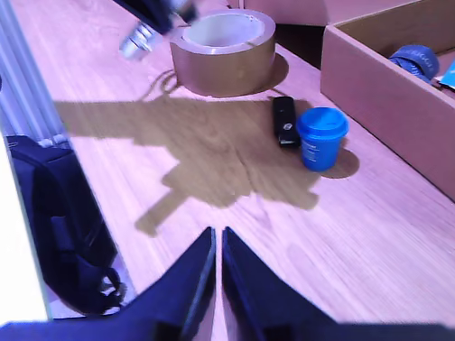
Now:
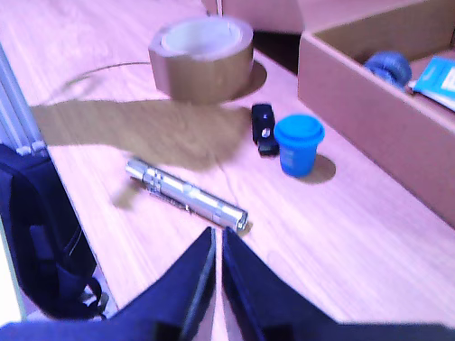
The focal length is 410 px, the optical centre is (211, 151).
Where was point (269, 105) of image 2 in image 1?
[291, 99]
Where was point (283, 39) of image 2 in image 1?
[306, 31]
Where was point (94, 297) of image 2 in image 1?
[113, 287]
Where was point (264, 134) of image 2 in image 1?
[286, 128]
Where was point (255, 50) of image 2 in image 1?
[278, 43]
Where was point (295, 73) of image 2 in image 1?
[318, 66]
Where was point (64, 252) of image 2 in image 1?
[84, 242]
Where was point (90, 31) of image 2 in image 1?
[112, 24]
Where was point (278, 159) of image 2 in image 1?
[300, 152]
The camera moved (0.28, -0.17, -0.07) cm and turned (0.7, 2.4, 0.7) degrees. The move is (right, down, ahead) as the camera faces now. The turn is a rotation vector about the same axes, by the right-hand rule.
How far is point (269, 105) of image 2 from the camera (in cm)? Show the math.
In image 1: (291, 99)
Lens distortion: small
Without the rotation = (291, 99) rotated by (-0.7, -2.4, -0.7) degrees = (273, 104)
Shift in x = 273 − 269 = 4 px, too small to triangulate
Depth ≈ 39.1 cm
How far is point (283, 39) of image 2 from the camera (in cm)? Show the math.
In image 1: (306, 31)
Lens distortion: small
Without the rotation = (306, 31) rotated by (-0.7, -2.4, -0.7) degrees = (286, 36)
Shift in x = 286 − 283 = 3 px, too small to triangulate
Depth ≈ 51.4 cm
